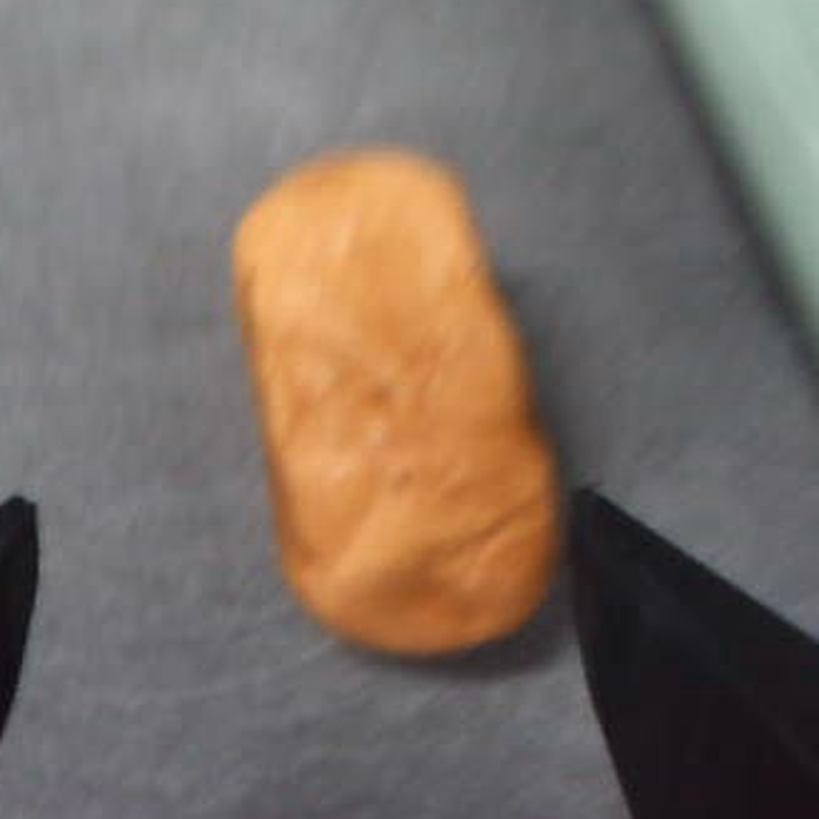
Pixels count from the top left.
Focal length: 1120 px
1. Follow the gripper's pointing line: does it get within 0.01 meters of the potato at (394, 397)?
No.
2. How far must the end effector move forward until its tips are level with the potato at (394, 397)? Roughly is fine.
0.06 meters.
